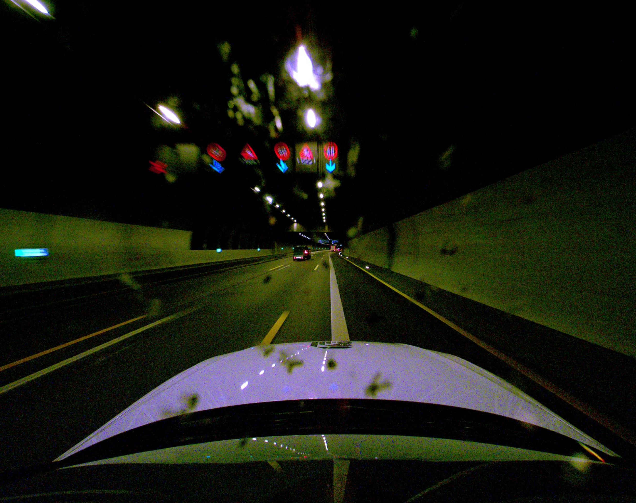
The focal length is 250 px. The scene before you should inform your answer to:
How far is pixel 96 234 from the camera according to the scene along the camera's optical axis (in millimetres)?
14149

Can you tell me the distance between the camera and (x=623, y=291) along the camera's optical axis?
3.40 meters

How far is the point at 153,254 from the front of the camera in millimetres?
18616

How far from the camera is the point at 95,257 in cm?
1413

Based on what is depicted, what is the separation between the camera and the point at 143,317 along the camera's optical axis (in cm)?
599

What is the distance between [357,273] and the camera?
52.7ft

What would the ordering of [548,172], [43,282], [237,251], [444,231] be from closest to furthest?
[548,172]
[444,231]
[43,282]
[237,251]

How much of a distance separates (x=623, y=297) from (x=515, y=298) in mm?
1968

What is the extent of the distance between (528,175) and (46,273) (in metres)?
17.7

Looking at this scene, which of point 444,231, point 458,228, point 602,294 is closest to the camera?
point 602,294

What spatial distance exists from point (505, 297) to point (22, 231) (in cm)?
1737

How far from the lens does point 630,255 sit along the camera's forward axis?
11.0 ft

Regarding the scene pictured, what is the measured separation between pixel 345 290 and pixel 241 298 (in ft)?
12.1

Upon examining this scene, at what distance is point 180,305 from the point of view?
7107mm

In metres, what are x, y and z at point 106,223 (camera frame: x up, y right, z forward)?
(1.58, -11.83, 14.55)

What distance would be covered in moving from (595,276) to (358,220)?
22.9m

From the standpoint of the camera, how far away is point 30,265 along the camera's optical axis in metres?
11.1

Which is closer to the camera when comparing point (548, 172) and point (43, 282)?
point (548, 172)

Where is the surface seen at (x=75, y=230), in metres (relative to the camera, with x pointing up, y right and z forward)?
(1.03, -12.00, 12.96)

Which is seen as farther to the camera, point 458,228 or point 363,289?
point 363,289

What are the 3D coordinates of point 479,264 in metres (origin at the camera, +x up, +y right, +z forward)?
(-0.35, 4.52, 6.87)

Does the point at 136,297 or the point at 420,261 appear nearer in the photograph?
the point at 136,297

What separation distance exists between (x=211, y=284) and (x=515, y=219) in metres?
11.0
